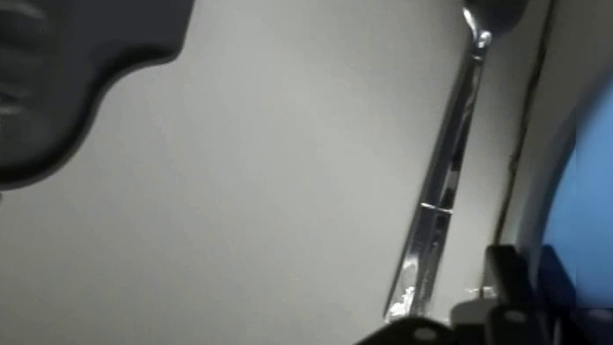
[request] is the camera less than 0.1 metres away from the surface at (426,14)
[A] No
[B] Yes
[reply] A
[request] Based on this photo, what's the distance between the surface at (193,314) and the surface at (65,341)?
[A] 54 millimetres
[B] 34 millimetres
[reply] A
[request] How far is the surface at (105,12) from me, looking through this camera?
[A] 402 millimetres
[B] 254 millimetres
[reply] B
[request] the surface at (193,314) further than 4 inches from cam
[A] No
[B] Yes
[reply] B
